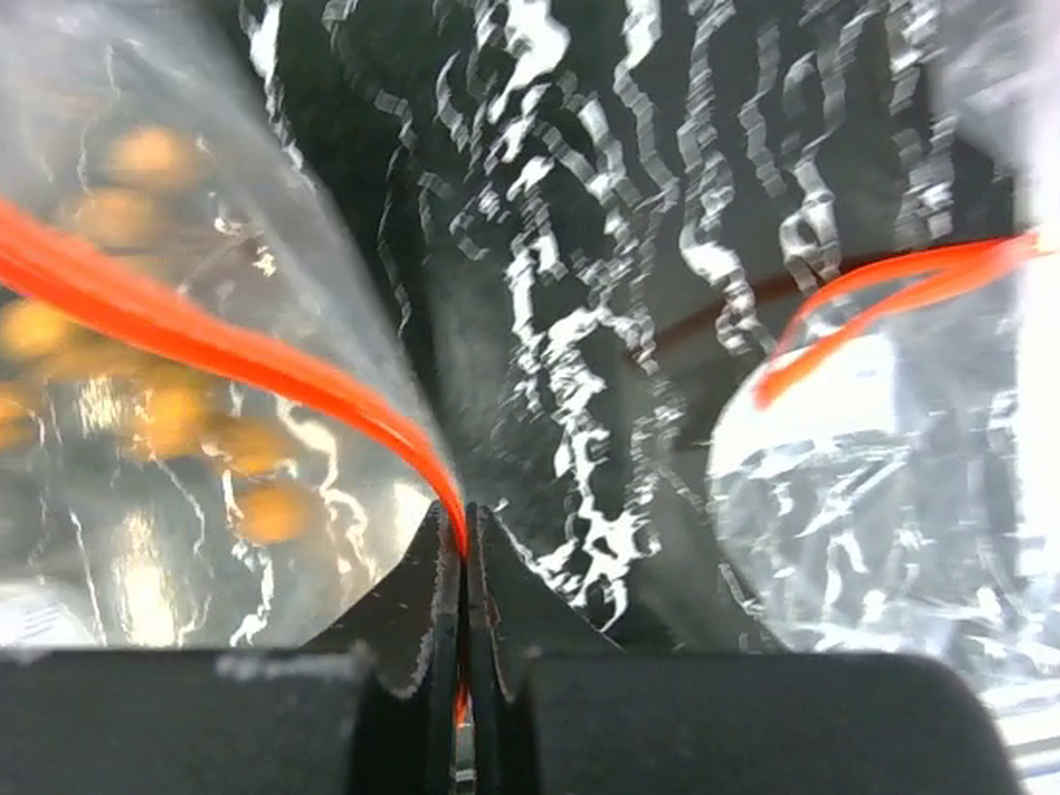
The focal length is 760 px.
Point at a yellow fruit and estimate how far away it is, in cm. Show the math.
Position in the image: (29, 328)
Edges: (33, 301), (33, 357)
Size in the image = 357 - 301 = 56 px
True size ~ 2.6 cm
Distance from the camera = focal length * true size / size in the image = 760 * 2.6 / 56 = 35.3 cm
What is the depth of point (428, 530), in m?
0.127
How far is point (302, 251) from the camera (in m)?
0.363
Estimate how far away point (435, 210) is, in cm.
36.7
